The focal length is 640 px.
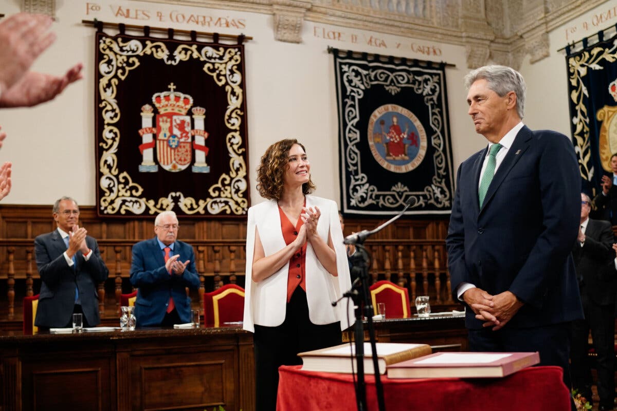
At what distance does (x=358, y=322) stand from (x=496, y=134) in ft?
3.35

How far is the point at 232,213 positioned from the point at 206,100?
1.45 meters

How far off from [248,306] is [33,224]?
18.4ft

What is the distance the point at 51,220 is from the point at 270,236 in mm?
5527

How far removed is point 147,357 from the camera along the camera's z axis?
3797 mm

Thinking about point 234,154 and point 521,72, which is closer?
point 234,154

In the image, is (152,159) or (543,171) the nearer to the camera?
(543,171)

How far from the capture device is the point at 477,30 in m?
9.65

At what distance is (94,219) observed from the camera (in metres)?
7.50

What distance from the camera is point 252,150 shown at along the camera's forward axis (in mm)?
8227

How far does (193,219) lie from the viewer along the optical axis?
794 cm

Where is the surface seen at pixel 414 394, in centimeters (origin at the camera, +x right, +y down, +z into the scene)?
(22, 39, 134)

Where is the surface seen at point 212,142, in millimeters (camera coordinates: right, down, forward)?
(-1194, -791, 8000)

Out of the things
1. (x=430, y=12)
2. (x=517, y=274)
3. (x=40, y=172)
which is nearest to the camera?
(x=517, y=274)

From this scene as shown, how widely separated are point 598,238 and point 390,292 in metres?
1.81

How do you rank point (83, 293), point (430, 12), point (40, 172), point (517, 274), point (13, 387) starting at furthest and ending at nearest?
point (430, 12)
point (40, 172)
point (83, 293)
point (13, 387)
point (517, 274)

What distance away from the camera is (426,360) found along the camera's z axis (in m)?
1.44

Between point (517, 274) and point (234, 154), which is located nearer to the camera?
point (517, 274)

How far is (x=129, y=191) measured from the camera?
754 cm

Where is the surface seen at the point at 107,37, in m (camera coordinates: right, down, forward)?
(-2.38, -1.99, 7.61)

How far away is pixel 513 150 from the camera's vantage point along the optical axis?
206cm

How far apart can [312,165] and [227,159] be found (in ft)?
3.79

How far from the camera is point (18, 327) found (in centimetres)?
679
